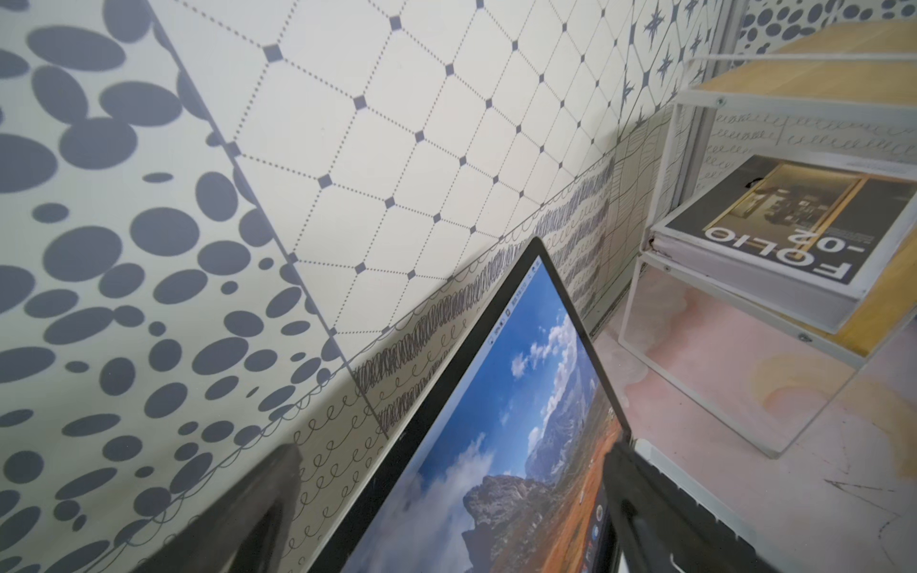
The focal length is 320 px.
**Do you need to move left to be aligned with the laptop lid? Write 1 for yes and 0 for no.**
0

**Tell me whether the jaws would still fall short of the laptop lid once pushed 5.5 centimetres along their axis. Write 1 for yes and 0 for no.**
0

